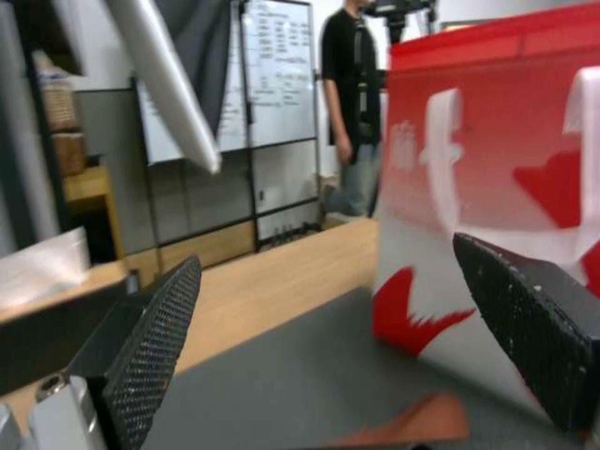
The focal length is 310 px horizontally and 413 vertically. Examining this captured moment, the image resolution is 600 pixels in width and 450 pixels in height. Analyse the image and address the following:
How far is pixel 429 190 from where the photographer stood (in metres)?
0.353

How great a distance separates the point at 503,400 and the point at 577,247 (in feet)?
0.497

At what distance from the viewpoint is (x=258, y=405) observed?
1.106 feet

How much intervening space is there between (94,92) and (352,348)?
2.387 metres

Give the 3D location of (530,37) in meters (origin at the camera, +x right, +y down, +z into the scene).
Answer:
(0.209, -0.128, 0.274)

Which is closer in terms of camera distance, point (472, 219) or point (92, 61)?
point (472, 219)

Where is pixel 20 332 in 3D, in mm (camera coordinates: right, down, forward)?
(-370, 106, 399)

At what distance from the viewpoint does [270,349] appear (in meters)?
0.408

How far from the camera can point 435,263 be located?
0.352 m

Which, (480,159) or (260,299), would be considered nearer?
(480,159)

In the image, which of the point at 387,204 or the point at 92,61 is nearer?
the point at 387,204

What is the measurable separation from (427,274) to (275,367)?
0.671 feet

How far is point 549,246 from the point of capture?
28.4cm

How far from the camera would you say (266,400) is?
0.342 meters

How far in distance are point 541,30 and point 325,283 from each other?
0.387 meters

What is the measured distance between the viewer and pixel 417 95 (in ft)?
1.147

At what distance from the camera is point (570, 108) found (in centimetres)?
26.4
